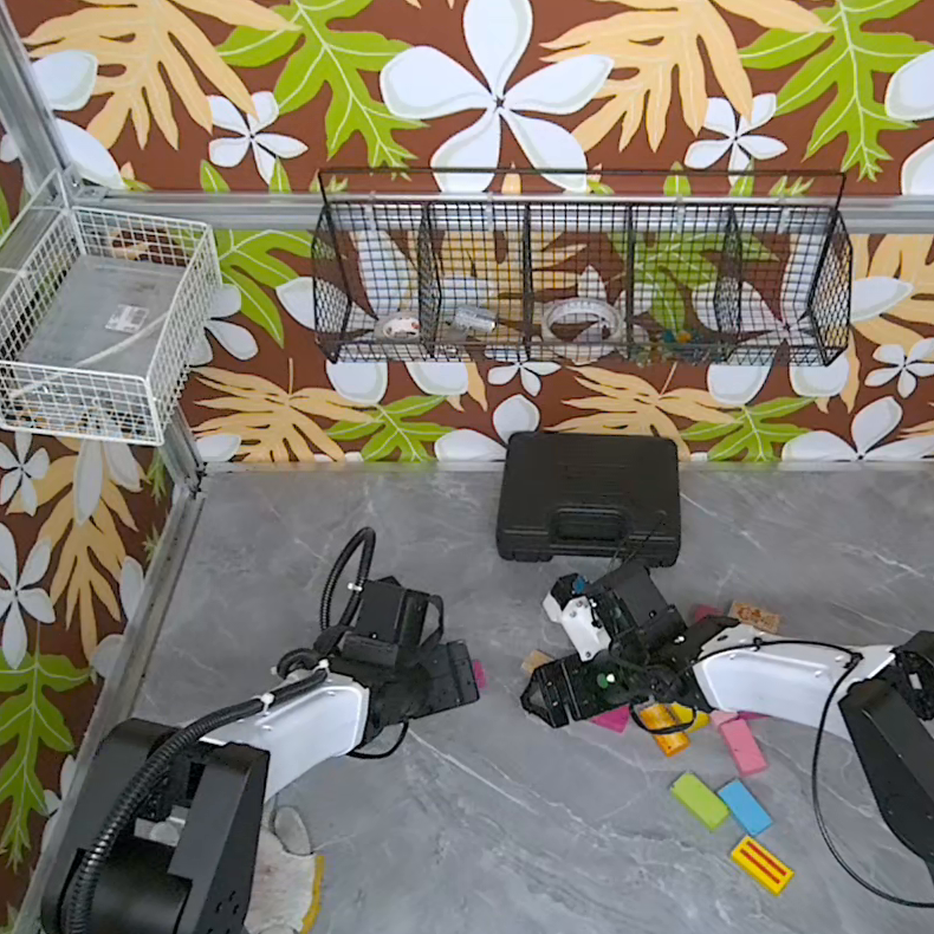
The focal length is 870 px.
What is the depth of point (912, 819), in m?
0.557
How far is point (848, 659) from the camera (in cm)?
60.7
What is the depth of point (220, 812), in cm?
47.5
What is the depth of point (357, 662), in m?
0.758
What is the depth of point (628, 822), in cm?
90.9
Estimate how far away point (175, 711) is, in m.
0.992
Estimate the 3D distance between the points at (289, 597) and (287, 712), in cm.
53.1
